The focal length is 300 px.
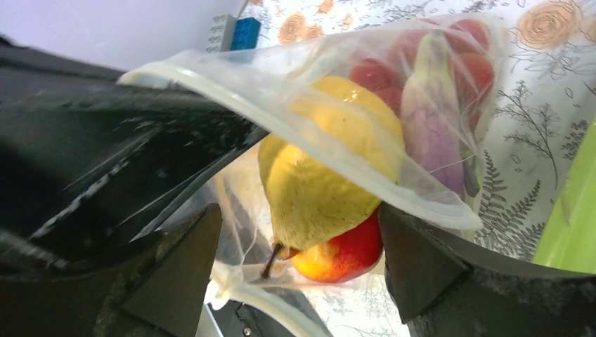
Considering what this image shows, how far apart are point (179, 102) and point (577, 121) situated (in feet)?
0.892

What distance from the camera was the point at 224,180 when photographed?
43.1 cm

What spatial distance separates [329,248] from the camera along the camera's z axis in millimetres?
146

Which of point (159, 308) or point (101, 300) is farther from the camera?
point (159, 308)

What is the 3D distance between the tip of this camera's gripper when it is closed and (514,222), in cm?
18.8

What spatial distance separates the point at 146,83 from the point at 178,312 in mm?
75

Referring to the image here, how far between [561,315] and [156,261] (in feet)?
0.297

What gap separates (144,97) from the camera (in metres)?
0.090

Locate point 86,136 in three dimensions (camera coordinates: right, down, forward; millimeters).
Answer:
(-63, -10, 88)

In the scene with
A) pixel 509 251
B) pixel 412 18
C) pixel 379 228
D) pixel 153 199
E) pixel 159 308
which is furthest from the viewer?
pixel 412 18

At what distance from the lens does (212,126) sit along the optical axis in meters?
0.104

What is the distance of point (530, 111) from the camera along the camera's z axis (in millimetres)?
238

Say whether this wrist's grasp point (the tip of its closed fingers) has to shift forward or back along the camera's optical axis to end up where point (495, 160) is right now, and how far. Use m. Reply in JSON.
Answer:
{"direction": "forward", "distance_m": 0.098}

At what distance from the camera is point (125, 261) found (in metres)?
0.076

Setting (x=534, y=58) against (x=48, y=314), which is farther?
(x=534, y=58)

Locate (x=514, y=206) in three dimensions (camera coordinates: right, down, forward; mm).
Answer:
(167, 27, 235)

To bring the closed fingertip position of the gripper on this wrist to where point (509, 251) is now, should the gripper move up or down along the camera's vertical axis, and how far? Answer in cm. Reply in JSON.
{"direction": "down", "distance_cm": 4.4}

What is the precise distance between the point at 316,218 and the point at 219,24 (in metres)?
0.411

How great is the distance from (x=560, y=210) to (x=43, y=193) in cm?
22.4

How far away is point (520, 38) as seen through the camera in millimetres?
249

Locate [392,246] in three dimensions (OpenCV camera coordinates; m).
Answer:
(0.038, 0.031, 0.127)

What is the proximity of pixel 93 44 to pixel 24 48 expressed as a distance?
471 mm

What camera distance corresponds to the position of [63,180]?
0.089m

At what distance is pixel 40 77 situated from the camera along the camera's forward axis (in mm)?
83

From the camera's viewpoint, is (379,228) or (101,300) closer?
(101,300)

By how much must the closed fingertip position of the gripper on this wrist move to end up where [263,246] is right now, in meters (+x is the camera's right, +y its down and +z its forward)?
(-0.046, 0.074, 0.227)

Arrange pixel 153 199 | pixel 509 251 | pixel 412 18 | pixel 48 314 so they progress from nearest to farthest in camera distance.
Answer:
pixel 48 314
pixel 153 199
pixel 509 251
pixel 412 18
